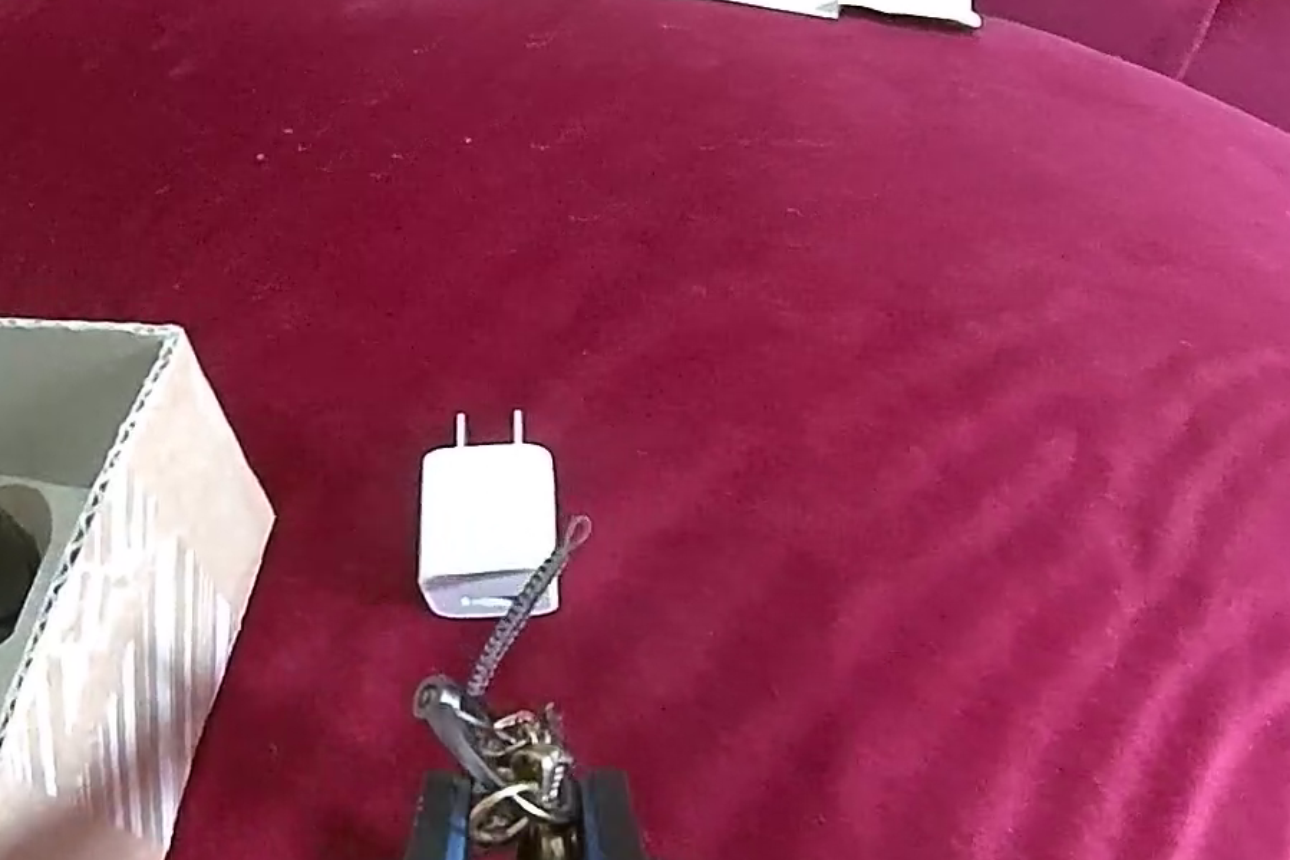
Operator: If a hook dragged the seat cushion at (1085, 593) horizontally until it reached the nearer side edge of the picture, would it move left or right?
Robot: Right.
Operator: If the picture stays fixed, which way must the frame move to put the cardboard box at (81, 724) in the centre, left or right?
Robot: Left.
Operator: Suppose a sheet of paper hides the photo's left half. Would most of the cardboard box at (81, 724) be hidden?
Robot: Yes.
